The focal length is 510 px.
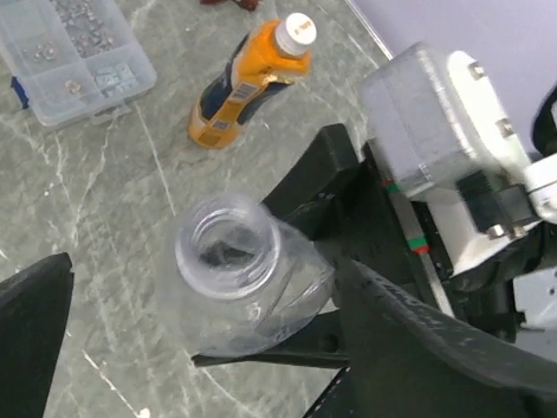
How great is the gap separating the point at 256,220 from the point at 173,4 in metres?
0.559

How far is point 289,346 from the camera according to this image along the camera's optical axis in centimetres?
22.3

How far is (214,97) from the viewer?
20.05 inches

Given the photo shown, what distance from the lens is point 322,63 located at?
2.378ft

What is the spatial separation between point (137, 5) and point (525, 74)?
53.4cm

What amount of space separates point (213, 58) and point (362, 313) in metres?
0.561

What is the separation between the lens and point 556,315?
1.813 ft

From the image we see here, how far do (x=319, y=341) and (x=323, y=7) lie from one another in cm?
64.4

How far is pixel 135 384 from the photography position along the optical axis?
492 mm

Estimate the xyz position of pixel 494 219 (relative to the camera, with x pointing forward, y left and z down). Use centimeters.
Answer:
(14.7, -5.9, 0.3)

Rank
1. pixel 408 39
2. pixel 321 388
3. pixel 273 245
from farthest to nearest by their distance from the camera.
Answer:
pixel 408 39, pixel 321 388, pixel 273 245

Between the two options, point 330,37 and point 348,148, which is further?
point 330,37

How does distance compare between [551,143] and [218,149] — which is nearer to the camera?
[551,143]

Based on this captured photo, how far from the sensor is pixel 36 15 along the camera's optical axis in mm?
493

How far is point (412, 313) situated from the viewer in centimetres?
10.3

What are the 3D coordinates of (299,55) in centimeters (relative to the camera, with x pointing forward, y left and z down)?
(43.8, -1.7, -13.1)

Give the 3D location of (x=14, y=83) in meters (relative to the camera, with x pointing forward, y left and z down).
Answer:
(0.471, 0.256, -0.122)

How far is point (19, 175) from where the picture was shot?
48.5cm

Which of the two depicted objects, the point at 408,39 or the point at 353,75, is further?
the point at 408,39

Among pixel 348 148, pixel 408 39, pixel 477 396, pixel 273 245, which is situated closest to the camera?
pixel 477 396

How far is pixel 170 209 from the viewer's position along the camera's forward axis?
1.830 ft

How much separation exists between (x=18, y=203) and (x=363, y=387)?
451mm

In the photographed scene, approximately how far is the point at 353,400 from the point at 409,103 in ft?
1.717
